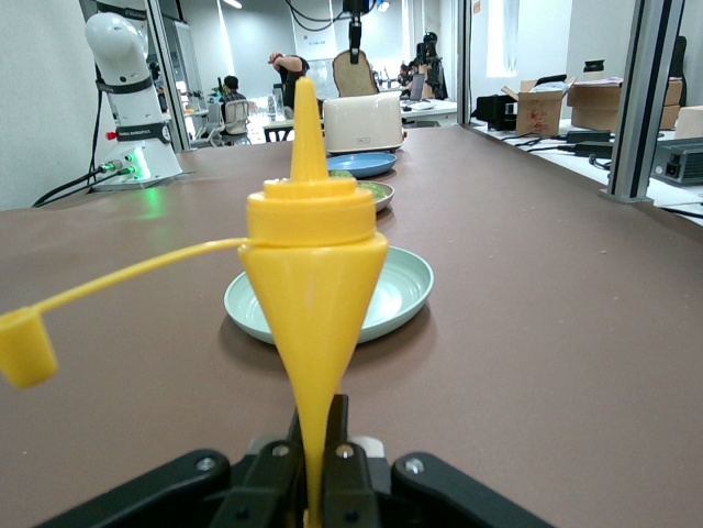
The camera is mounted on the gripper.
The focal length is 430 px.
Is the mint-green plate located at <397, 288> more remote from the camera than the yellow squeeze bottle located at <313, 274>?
Yes.
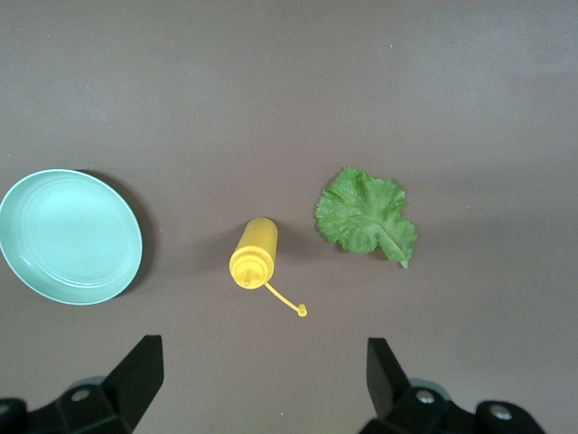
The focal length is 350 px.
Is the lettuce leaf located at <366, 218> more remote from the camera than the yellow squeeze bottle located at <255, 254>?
Yes.
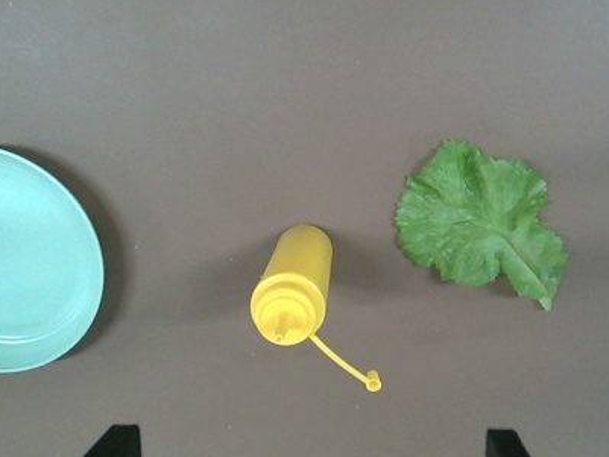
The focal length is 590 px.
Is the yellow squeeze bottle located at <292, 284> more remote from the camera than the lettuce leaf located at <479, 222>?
No.
